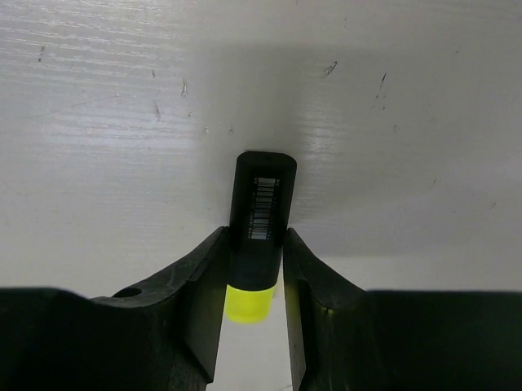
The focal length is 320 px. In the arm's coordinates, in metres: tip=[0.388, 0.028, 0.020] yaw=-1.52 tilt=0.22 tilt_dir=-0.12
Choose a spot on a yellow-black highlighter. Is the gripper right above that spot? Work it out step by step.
Yellow-black highlighter: pixel (265, 174)
Spot straight below the gripper: (255, 234)
Offset right in the image ≈ 0.005 m
Offset up in the image ≈ 0.035 m
Image right, in the arm's axes = (cos(yaw), sin(yaw)) = (cos(-1.52), sin(-1.52)) = (0.051, -0.999)
Image up, in the arm's axes = (-sin(yaw), cos(yaw)) = (0.999, 0.051)
Move = offset right · image right + offset up · image up = 0.005 · (0.051, -0.999) + 0.035 · (0.999, 0.051) = (0.035, -0.003) m
New position = tip + move = (0.388, 0.028) + (0.035, -0.003) = (0.423, 0.025) m
Distance to move = √(0.035² + (-0.003)²) = 0.035 m
Lined up (within 0.02 m)? 0.035 ≥ 0.02, so no
